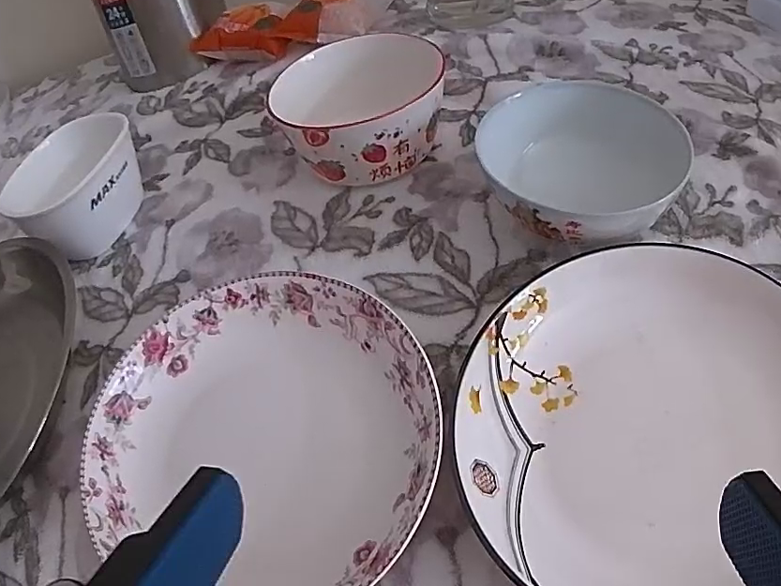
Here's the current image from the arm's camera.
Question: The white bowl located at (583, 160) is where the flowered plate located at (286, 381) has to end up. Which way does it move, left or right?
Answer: right

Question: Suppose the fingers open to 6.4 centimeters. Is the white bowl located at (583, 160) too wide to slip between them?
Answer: yes

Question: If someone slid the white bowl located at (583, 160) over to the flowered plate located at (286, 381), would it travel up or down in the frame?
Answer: down

